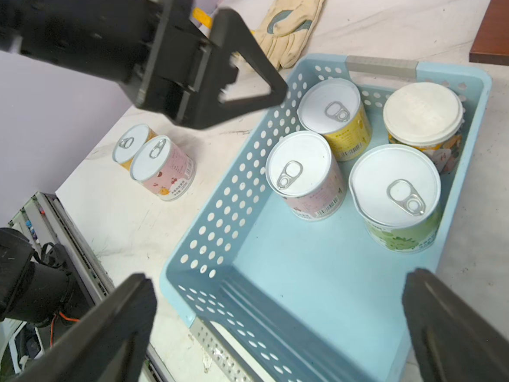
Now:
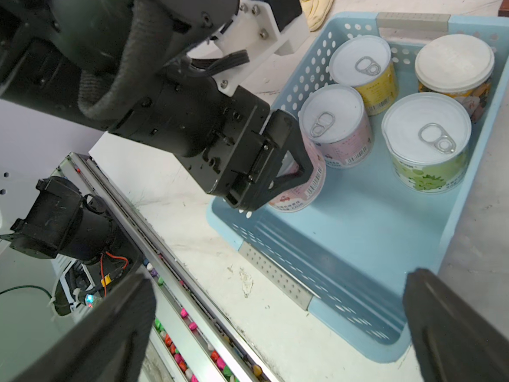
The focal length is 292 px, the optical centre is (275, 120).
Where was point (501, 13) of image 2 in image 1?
[471, 56]
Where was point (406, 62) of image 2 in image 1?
[378, 106]
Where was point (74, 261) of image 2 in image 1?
[24, 323]
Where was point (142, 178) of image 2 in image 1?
[107, 224]
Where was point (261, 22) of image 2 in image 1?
hidden
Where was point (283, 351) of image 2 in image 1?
out of view
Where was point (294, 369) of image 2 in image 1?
out of view
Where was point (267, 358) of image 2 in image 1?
out of view
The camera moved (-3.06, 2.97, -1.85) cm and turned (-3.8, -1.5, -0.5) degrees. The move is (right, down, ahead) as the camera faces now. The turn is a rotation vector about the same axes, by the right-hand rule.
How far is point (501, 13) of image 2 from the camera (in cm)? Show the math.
In image 1: (471, 56)
Lens distortion: small, but non-square pixels can throw off triangulation
Depth ≈ 36.6 cm
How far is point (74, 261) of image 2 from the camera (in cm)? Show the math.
In image 1: (24, 323)
Lens distortion: small, but non-square pixels can throw off triangulation
Depth ≈ 47.9 cm
